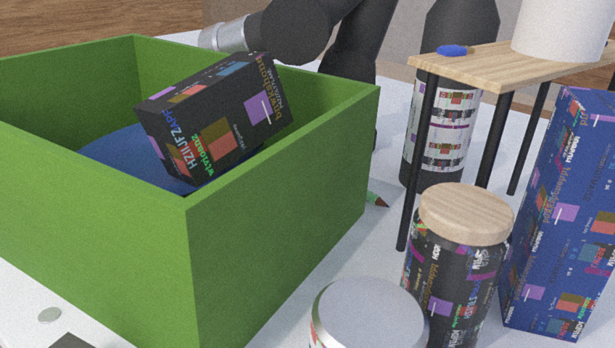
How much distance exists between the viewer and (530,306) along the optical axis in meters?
0.39

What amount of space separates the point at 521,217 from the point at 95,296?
0.39 metres

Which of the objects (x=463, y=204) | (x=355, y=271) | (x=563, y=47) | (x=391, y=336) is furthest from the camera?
(x=355, y=271)

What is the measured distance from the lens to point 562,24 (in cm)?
38.4

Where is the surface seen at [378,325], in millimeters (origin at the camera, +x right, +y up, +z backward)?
(43, -92, -265)

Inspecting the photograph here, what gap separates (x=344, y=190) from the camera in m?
0.48

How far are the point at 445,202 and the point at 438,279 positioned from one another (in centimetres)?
5.8

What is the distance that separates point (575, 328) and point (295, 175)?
28.5 centimetres

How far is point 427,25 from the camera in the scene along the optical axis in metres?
0.53

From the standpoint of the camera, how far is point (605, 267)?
0.35 metres

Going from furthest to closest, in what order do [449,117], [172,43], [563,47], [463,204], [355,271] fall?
[172,43] → [449,117] → [355,271] → [563,47] → [463,204]

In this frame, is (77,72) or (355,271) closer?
(355,271)

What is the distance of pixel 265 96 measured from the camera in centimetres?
43.4

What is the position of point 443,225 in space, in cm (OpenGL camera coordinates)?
(9.8, -3.7, -31.4)

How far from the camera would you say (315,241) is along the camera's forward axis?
450 mm

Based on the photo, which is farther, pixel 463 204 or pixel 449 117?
pixel 449 117

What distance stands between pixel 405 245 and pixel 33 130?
485 millimetres

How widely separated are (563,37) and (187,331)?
0.40 metres

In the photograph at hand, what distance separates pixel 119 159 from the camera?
51.9 cm

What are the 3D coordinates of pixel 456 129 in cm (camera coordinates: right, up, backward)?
(19.2, 5.7, -56.1)

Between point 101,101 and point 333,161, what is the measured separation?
39.2 centimetres

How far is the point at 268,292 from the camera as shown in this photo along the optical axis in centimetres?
38.8

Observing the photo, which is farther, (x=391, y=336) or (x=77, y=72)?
(x=77, y=72)
